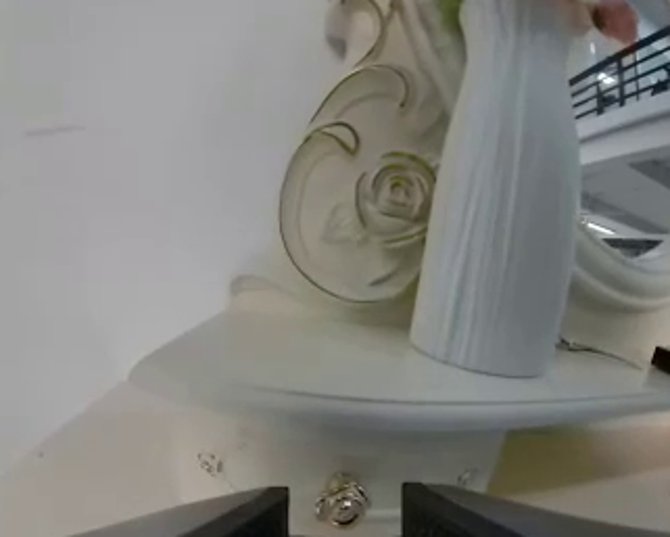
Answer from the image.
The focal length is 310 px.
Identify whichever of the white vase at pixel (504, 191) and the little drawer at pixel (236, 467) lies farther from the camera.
the white vase
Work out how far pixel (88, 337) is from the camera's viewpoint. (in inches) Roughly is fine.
Estimated at 10 in.
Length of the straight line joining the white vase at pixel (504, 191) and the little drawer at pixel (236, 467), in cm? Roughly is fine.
That's roughly 18 cm.
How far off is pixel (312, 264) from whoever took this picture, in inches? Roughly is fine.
Around 9 in.
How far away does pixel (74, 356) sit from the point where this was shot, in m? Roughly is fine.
The camera is 0.24 m from pixel (74, 356).
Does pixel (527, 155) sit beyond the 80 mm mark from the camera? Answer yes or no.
Yes
